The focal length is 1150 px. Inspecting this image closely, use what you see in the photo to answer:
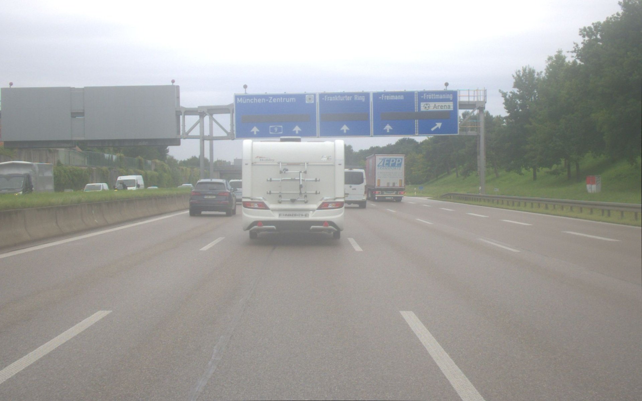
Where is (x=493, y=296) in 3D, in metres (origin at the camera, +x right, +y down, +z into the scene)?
(2.34, 1.33, 15.35)

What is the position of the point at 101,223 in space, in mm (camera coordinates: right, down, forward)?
(-6704, 820, 35358)

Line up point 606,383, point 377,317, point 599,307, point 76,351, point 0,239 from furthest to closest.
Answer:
point 0,239, point 599,307, point 377,317, point 76,351, point 606,383

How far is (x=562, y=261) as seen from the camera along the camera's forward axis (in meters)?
22.7

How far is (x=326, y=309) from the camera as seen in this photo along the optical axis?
1383cm

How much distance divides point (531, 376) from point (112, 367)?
11.2 feet

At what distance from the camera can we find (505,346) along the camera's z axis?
10788 millimetres

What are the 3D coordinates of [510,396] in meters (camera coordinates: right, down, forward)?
(1.39, 1.44, 8.27)

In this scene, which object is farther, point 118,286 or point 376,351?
point 118,286

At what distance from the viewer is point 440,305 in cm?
1439

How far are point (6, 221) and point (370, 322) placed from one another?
1471 centimetres

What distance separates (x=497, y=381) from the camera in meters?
8.98

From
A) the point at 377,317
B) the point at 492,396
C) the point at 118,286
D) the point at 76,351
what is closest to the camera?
the point at 492,396

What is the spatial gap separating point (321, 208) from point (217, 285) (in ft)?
30.2

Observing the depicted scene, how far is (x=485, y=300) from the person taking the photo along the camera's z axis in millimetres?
15149

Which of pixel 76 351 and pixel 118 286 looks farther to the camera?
pixel 118 286

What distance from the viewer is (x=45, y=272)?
18.6 m

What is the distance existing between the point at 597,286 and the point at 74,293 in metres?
7.77

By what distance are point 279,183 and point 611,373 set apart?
17.1 meters

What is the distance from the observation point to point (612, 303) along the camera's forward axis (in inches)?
581

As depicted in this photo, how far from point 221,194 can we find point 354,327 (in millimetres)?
36403

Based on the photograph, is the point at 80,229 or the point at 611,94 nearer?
the point at 80,229

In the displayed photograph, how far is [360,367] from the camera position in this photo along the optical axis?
9460 millimetres
